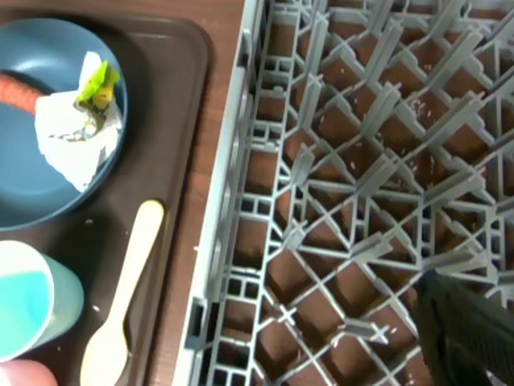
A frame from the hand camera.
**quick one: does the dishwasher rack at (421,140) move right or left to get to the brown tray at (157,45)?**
left

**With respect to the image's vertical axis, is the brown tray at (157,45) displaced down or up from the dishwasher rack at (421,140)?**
up

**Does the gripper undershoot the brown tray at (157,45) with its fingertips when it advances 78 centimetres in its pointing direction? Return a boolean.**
False

